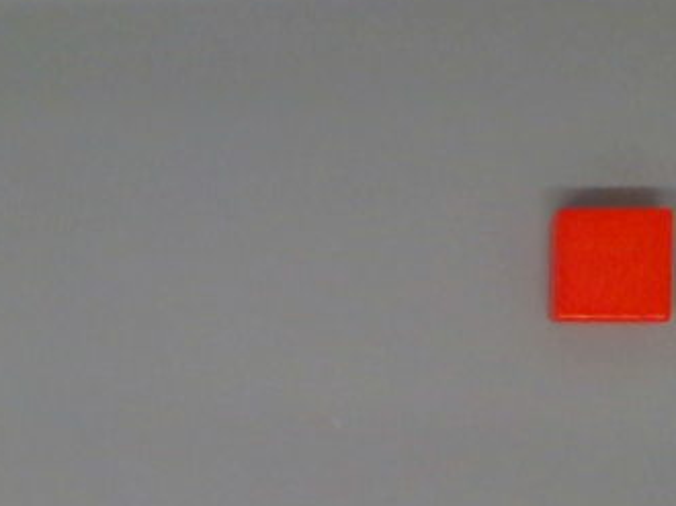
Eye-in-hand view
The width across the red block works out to 45 millimeters.
